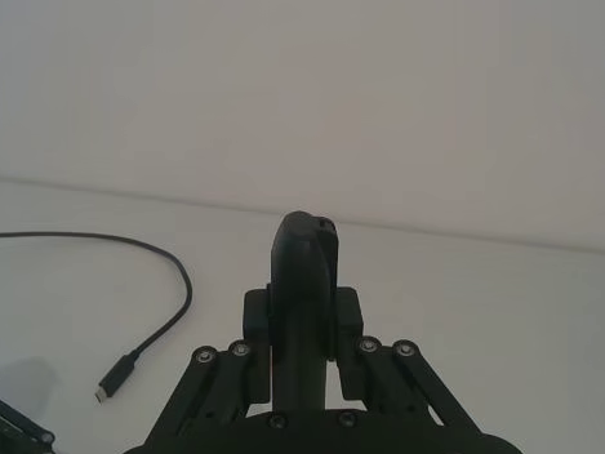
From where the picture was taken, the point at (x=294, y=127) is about 21 in away.
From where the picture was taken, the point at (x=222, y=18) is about 19 in away.
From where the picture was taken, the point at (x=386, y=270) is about 18 in away.
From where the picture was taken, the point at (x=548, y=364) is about 14 in away.
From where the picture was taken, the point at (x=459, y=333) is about 15 in away.
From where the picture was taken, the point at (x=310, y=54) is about 19 in away.
